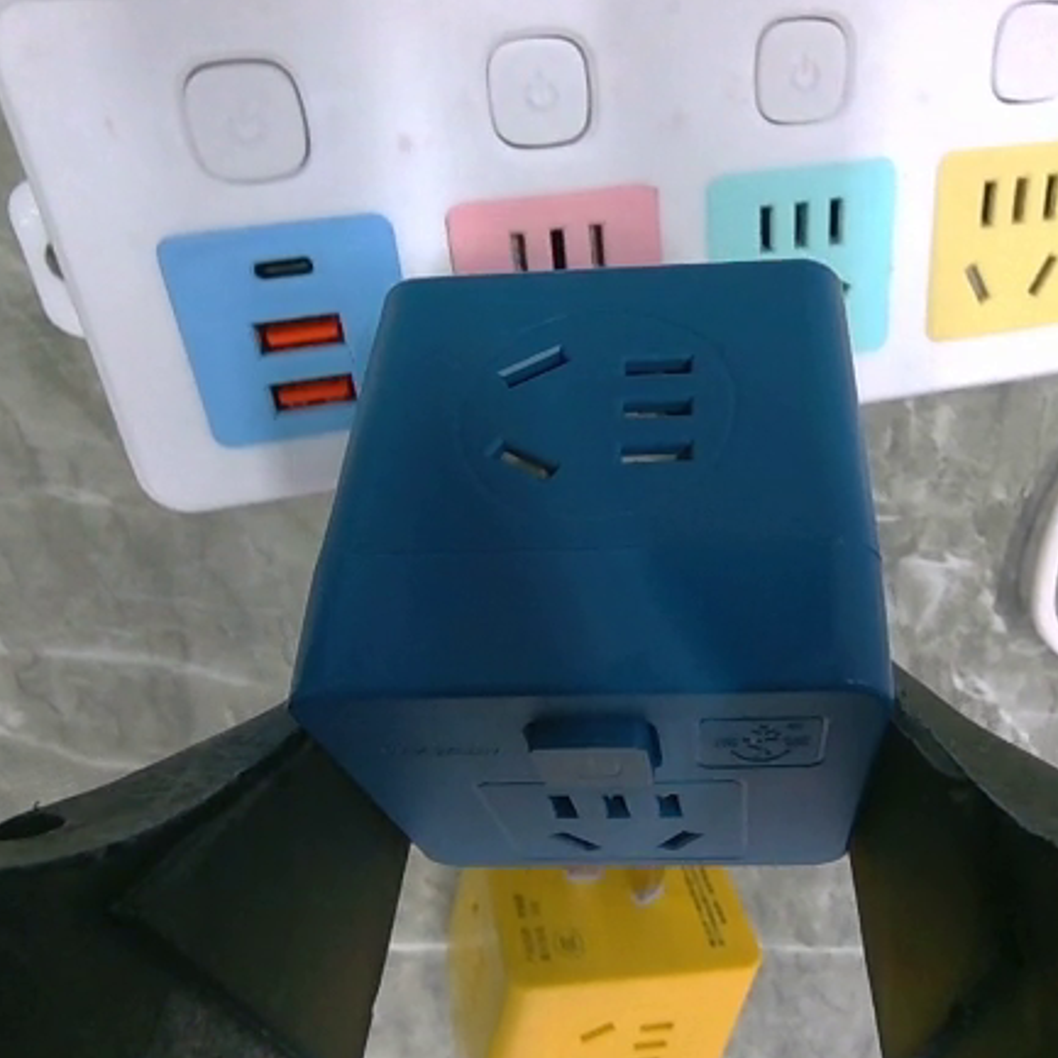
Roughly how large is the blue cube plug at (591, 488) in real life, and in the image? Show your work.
Actual size: about 7.6 cm
Opposite edges: (591, 272), (591, 861)
Size in pixels = 861 - 272 = 589 px
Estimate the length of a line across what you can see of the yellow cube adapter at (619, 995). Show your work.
Actual size: about 7.2 cm
Opposite edges: (455, 995), (746, 995)
Size in pixels = 746 - 455 = 291 px
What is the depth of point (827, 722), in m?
0.098
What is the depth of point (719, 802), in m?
0.115
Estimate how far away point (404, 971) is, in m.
0.269
